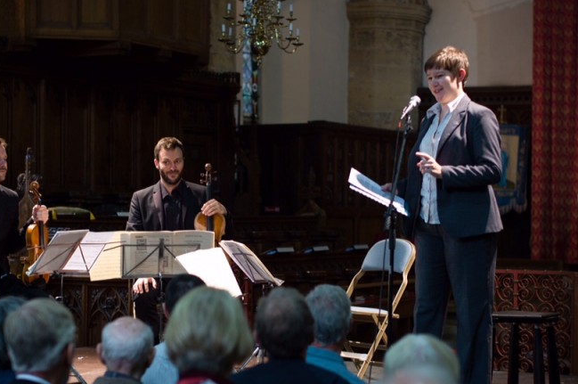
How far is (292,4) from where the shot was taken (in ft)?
58.0

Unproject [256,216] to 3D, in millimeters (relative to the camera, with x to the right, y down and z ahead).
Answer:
(-395, 296, 13846)

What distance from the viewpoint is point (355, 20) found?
18.4 m

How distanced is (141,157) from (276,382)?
1062 centimetres

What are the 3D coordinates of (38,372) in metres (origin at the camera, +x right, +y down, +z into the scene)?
(-0.69, 0.50, 3.04)

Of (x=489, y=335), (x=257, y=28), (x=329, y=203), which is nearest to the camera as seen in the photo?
(x=489, y=335)

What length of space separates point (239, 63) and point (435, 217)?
11.3m

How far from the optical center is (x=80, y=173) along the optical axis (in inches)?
515

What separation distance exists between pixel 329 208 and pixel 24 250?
348 inches

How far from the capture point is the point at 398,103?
18478 millimetres

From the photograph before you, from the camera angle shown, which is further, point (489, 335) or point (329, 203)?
point (329, 203)

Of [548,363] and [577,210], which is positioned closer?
[548,363]

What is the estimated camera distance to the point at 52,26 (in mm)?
11956

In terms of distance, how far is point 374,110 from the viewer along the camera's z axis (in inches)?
724

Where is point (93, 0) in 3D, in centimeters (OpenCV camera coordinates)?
(-209, -205, 1205)

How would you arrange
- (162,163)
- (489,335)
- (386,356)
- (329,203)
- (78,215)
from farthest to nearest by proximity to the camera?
(329,203)
(78,215)
(162,163)
(489,335)
(386,356)

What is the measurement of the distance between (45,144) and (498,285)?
611 cm

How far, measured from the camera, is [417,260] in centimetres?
554

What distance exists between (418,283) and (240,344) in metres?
2.64

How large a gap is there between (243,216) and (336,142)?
11.3 feet

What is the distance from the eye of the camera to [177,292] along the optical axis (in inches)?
173

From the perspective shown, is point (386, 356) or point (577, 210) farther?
point (577, 210)

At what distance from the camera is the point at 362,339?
11.8 m
